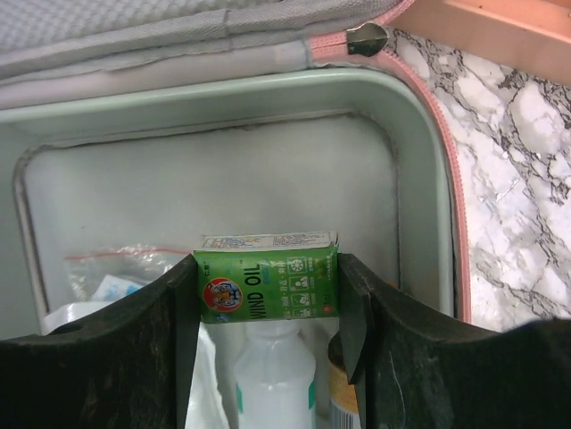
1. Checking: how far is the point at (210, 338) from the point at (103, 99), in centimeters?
I get 13.5 cm.
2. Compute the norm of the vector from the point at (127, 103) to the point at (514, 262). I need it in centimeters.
Looks like 21.7 cm.
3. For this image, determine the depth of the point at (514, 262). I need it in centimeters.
Its depth is about 20.3 cm.
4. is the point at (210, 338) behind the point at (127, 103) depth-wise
Yes
